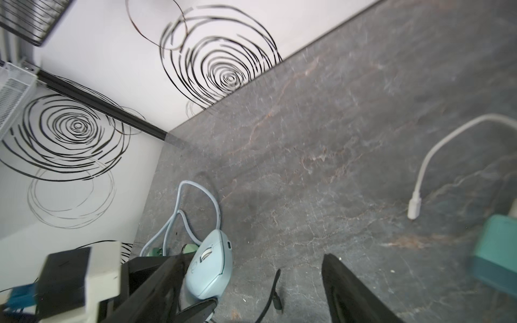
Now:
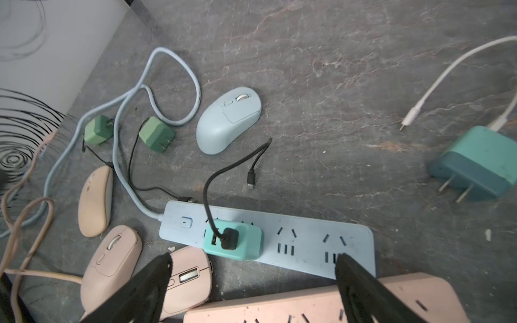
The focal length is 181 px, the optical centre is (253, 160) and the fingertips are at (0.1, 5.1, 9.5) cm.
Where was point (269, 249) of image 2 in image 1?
out of view
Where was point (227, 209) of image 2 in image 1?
out of view
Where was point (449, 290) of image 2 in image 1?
out of view
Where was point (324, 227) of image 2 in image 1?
out of view
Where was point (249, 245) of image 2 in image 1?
out of view
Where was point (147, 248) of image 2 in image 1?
out of view
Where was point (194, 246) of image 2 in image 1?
out of view
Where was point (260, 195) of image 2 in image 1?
[291, 321]
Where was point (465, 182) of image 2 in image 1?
out of view
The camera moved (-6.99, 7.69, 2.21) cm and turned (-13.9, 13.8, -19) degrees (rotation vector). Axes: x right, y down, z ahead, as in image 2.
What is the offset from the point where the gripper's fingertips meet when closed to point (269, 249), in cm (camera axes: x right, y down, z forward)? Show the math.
Same point in image 1: out of view, so can't triangulate
Estimated depth ≈ 17.5 cm
Right of the camera ≈ 1.6 cm
Down from the camera ≈ 8.1 cm
From the fingertips = (right, down, depth) - fingertips = (1.6, 8.1, 17.5) - (0.1, 5.1, 9.5) = (1.5, 3.0, 8.0) cm
Between the fingers? no
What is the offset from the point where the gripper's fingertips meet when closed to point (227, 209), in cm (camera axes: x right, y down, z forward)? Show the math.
Same point in image 1: out of view, so can't triangulate
Estimated depth ≈ 20.3 cm
Right of the camera ≈ -2.8 cm
Down from the camera ≈ 5.1 cm
From the fingertips = (right, down, depth) - fingertips = (-2.8, 5.1, 20.3) - (0.1, 5.1, 9.5) = (-2.9, 0.0, 10.8) cm
Between the fingers? no
